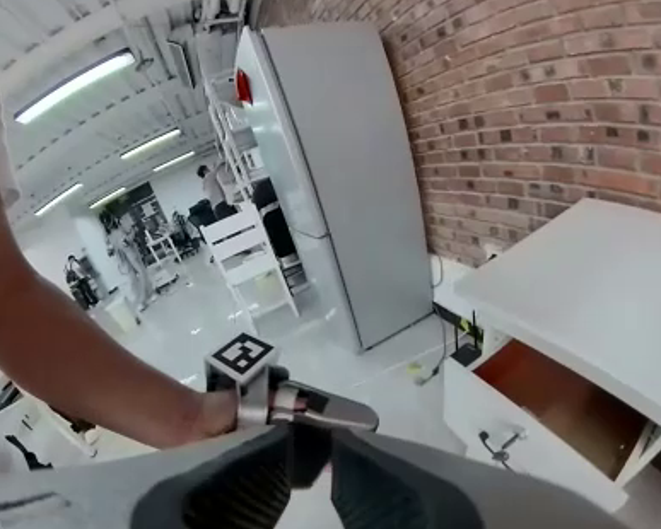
Prompt: Distance of the spot at pixel (497,161) from the lens, in feet? Roughly is fine. Reply in plain English.
Response: The photo places the spot at pixel (497,161) at a depth of 3 ft.

Prompt: Along the viewing direction, how far away is the spot at pixel (410,337), in feet? Roughly is fine. Reply in plain English.
Response: The scene depth at the spot at pixel (410,337) is 4 ft.

Prompt: depth of the spot at pixel (287,301)
Report lengths in feet. Roughly is fine. Reply in plain English.
Response: In this image, the depth of the spot at pixel (287,301) is roughly 6 ft.

Prompt: How far back from the lens is the spot at pixel (403,285), in feet? Roughly is fine. Reply in plain English.
Response: The camera's distance to the spot at pixel (403,285) comes out to 4 ft.

